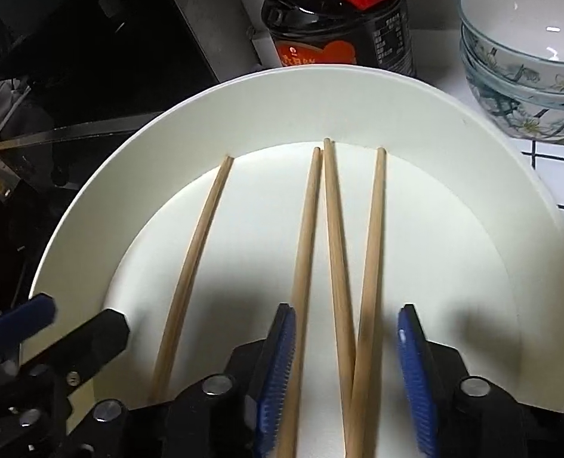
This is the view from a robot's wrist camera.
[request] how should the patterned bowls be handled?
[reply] lift them gently and keep the stack level so they don't slip or chip.
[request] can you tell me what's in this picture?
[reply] a robot gripper is held over a big off-white round container with thin wooden sticks in it, with patterned bowls and a dark jar nearby.
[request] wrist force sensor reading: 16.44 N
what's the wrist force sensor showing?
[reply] it's showing 16.44 N.
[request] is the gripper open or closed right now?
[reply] it's open
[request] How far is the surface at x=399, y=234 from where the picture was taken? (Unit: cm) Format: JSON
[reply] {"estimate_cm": 19}
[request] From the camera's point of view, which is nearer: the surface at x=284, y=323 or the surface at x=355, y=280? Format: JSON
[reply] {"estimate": "surface at x=284, y=323"}
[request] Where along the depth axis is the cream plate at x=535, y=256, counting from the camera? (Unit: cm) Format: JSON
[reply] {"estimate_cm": 12}
